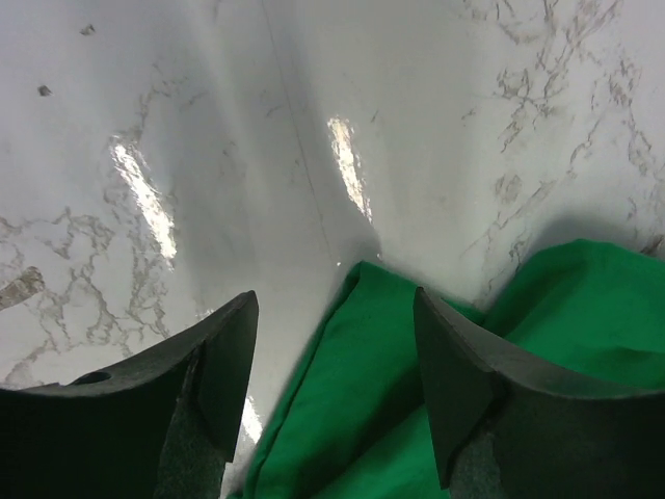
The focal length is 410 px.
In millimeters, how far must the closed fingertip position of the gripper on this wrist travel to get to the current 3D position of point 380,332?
40

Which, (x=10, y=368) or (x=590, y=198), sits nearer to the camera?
(x=10, y=368)

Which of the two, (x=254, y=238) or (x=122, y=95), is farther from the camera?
(x=254, y=238)

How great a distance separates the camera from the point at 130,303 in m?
0.15

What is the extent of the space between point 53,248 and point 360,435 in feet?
0.49

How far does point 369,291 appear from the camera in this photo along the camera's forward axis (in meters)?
0.17

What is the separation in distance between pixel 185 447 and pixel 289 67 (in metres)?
0.12

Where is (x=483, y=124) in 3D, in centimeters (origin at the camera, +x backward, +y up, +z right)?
(-15.8, 4.9, 5.7)

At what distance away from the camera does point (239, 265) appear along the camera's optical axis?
0.517ft

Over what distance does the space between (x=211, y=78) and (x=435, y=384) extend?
0.12 m

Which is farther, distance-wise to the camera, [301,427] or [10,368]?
[301,427]

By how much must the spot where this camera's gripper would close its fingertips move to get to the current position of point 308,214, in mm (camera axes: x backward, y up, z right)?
(-7, 32, -10)

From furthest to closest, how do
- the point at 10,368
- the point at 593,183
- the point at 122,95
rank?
the point at 593,183, the point at 10,368, the point at 122,95

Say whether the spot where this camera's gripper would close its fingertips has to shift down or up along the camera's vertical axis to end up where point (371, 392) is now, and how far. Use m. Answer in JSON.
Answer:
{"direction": "down", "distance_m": 0.048}

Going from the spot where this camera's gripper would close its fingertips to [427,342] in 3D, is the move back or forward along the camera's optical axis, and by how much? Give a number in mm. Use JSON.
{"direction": "back", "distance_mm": 23}

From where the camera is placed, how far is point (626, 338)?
18.0 centimetres

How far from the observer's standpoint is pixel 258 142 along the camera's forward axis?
14.2cm

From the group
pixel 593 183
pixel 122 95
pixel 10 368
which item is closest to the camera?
pixel 122 95

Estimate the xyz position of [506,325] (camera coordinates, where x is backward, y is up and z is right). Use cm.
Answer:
(-18.1, -3.3, 7.5)

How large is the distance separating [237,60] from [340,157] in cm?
4.7

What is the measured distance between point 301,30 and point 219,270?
90mm

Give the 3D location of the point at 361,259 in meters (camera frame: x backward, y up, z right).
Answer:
(-0.169, -0.003, 0.009)

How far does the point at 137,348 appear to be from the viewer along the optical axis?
161mm

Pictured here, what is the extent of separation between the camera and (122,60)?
12.3cm

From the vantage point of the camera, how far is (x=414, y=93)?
14.7 centimetres

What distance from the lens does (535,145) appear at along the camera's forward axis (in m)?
0.17
